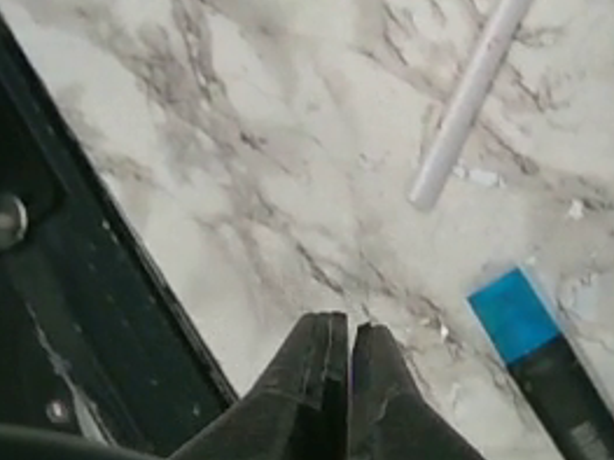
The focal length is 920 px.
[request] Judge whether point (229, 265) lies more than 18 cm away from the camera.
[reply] Yep.
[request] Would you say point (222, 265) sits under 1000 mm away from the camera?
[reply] Yep.
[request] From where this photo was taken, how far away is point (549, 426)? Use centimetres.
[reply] 36.4
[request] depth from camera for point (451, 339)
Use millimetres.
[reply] 394
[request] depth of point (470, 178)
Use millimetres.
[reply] 393
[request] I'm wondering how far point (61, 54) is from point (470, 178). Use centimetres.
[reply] 22.5
